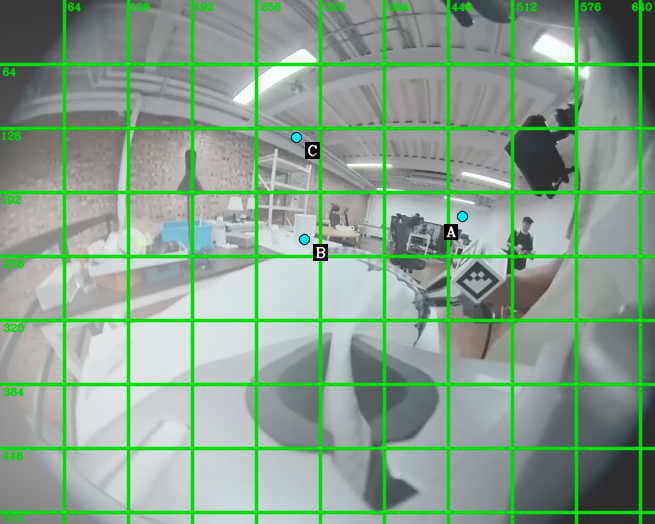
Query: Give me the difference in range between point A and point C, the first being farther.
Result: Roughly 1.83 meters.
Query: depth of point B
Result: Roughly 1.10 meters.
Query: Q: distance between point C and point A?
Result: Roughly 5.90 meters.
